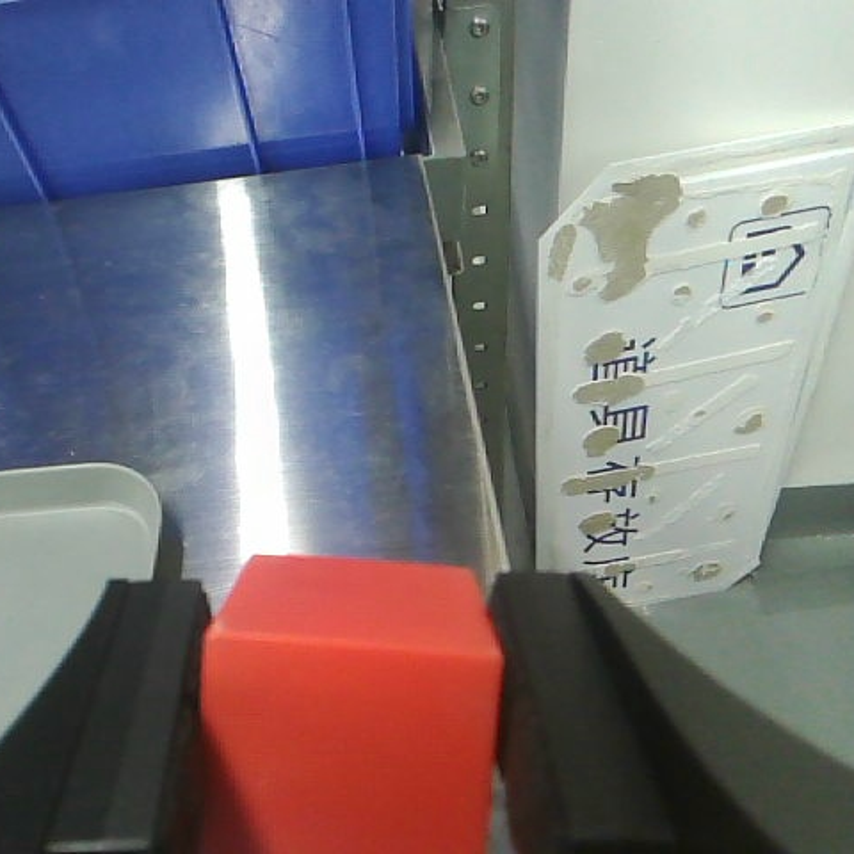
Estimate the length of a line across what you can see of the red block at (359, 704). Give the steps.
Actual size ≈ 3.3 cm
Edges: (203, 704), (499, 704)
Size in the image = 499 - 203 = 296 px
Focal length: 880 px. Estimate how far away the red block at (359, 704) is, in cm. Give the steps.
Depth = focal length × actual size / size in the image = 880 × 3.3 / 296 = 9.8 cm
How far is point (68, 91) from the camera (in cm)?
50.3
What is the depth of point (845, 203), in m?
0.811
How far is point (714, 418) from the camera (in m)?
0.965
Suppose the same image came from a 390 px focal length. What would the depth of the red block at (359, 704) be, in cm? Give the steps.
Depth = focal length × actual size / size in the image = 390 × 3.3 / 296 = 4.3 cm
